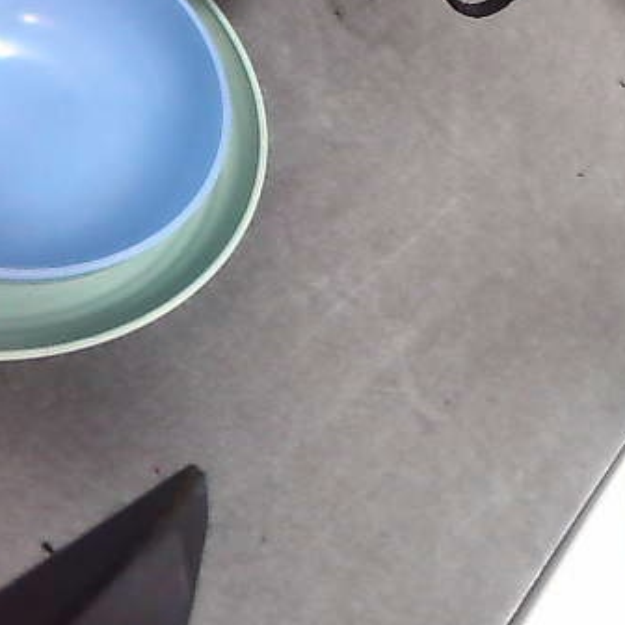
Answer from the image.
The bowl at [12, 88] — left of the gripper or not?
yes

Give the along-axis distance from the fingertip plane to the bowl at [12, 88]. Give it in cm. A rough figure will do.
That'd be 22 cm.

